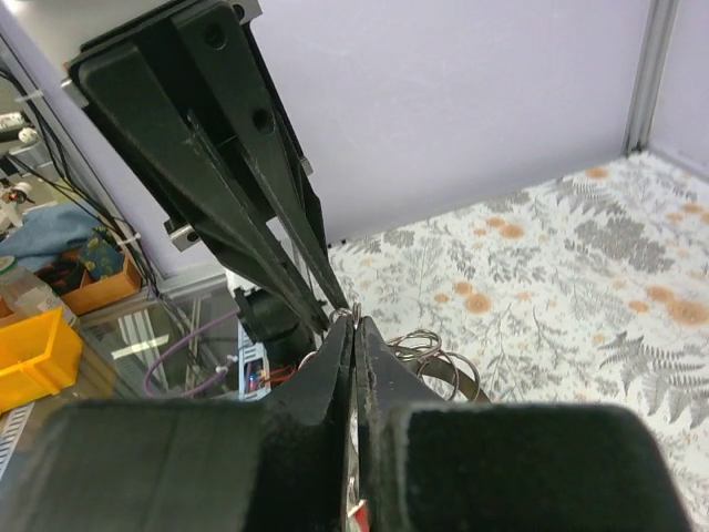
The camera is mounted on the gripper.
The camera is separated from pixel (90,78) by 140 millimetres.
The camera is separated from pixel (39,228) by 908 millimetres.
The camera is separated from pixel (177,317) by 768 millimetres.
The camera is separated from pixel (605,171) by 822 millimetres.
The camera is separated from pixel (215,252) by 209 millimetres.
